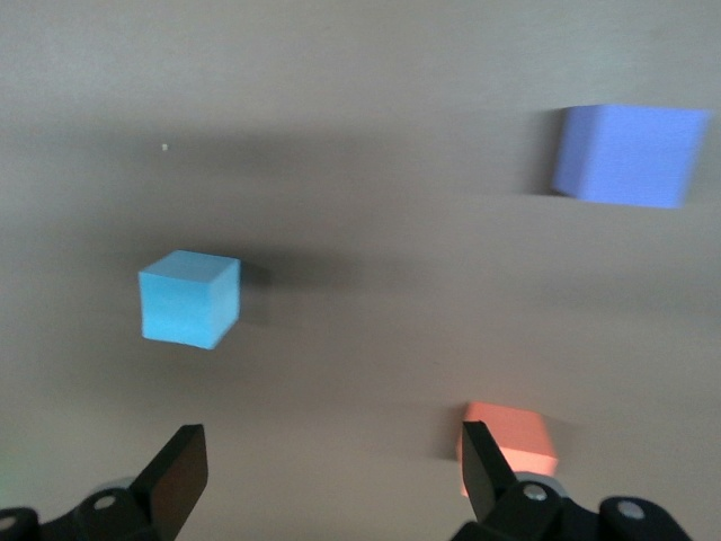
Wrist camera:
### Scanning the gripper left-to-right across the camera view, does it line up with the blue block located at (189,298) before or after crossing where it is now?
before

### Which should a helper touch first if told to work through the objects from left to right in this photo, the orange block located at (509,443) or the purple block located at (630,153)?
the orange block

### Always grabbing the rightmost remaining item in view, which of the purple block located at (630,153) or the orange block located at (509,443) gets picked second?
the orange block

